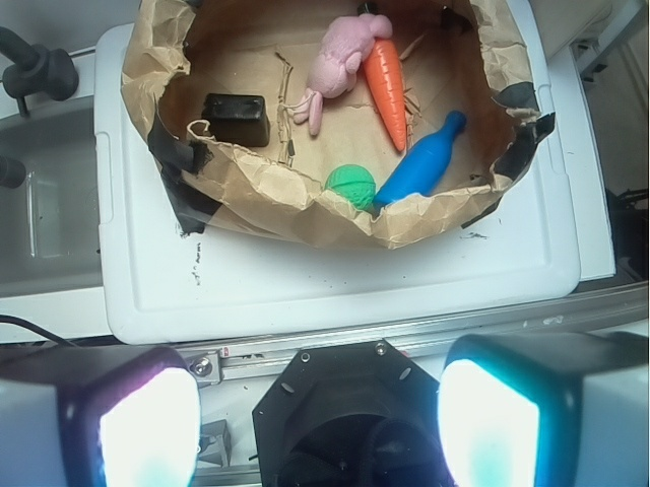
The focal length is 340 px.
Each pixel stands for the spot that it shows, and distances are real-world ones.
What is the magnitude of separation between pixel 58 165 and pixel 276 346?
0.253 metres

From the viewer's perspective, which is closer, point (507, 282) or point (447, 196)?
point (447, 196)

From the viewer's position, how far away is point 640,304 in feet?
0.860

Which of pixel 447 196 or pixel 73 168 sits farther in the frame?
pixel 73 168

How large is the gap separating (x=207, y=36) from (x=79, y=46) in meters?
0.140

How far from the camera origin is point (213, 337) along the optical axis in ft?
0.893

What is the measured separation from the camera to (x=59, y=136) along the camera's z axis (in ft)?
0.951

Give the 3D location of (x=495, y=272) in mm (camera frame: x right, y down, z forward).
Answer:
(152, 19, 269)

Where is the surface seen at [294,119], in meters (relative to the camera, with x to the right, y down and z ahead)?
(-0.012, -0.108, 0.277)

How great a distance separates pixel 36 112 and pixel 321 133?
0.889 ft

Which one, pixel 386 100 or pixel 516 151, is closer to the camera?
pixel 516 151

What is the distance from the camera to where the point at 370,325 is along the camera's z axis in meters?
0.270

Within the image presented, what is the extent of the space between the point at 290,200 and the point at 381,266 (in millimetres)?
132

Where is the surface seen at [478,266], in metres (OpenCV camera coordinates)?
(0.139, 0.014, 0.270)

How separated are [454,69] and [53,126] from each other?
0.364 m

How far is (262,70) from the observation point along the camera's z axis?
0.283 metres

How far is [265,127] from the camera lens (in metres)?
0.255

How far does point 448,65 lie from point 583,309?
0.237m

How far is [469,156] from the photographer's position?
271 mm

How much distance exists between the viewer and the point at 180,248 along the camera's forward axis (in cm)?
27.7

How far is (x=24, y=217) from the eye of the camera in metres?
0.287
